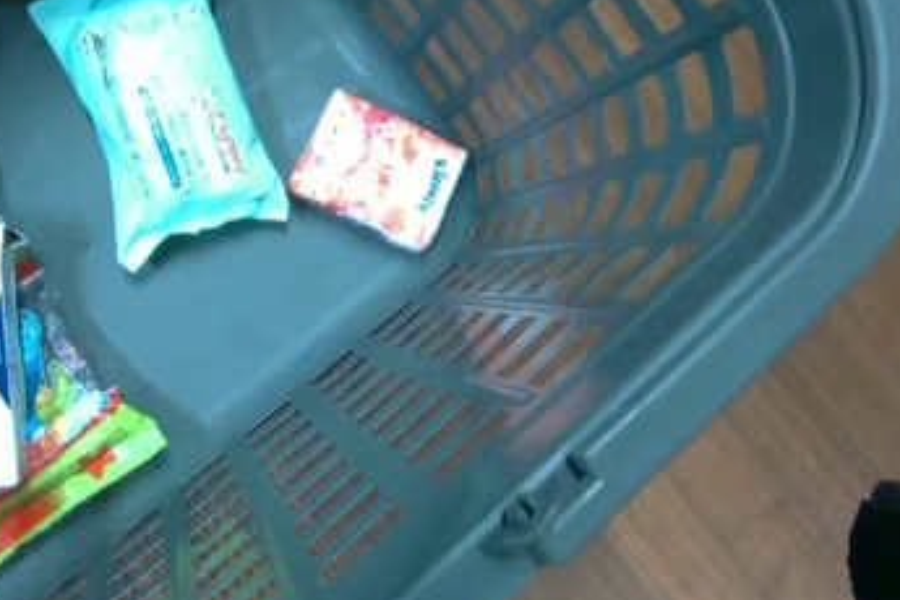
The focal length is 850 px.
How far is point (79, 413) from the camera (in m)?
0.365
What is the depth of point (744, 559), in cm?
49.5
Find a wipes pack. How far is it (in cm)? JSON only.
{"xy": [134, 37], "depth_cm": 37.9}
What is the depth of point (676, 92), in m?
0.276
